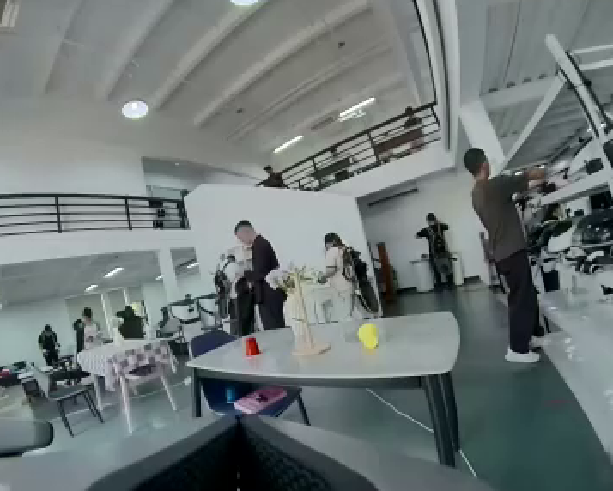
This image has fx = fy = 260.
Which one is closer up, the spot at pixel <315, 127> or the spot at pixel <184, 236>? the spot at pixel <184, 236>
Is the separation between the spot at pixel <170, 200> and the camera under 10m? yes
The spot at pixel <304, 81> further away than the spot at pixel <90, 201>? yes
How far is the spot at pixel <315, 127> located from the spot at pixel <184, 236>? ~4.27m
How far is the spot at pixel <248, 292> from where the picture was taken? ~2.65m
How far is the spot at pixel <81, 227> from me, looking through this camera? ~3.81m
